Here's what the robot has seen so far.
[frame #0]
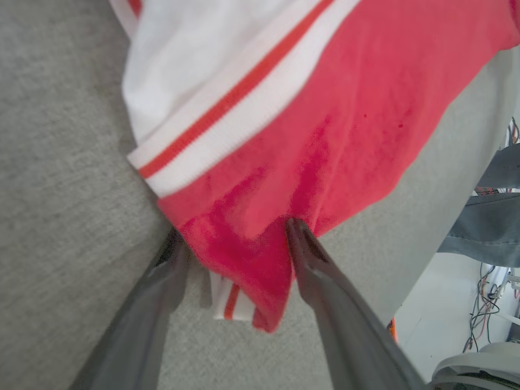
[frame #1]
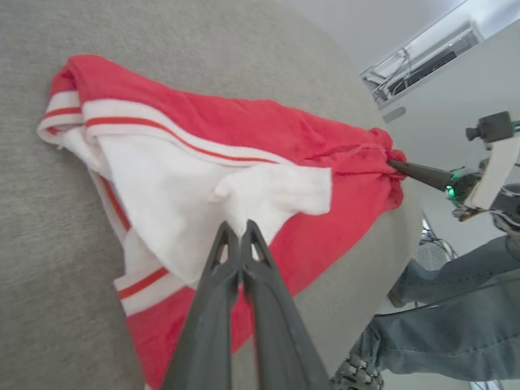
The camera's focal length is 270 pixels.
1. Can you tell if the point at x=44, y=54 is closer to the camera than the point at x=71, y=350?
No
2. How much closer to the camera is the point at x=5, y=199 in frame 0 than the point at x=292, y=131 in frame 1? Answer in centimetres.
19 cm
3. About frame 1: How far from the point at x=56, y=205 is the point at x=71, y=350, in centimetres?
Roughly 6 cm
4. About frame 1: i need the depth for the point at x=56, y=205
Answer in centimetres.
Roughly 12 cm
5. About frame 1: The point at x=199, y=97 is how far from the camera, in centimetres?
Roughly 19 cm
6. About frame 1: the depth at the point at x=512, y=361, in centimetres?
Roughly 63 cm
